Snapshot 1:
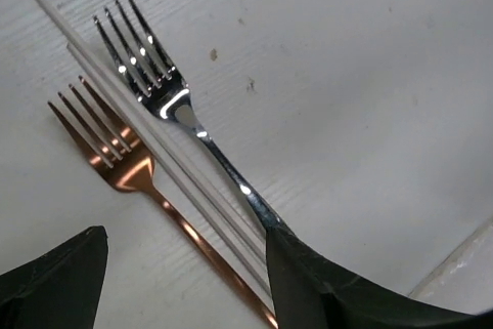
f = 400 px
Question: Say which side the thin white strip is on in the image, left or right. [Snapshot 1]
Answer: left

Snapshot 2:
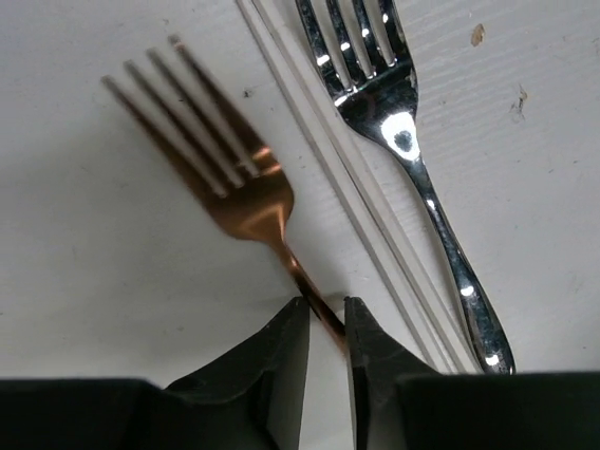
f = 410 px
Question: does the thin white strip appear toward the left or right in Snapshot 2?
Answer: right

